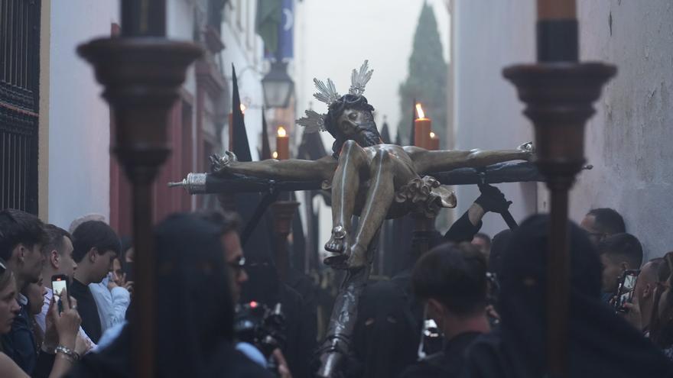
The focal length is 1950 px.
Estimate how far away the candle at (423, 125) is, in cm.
953.4
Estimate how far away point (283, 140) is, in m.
9.694
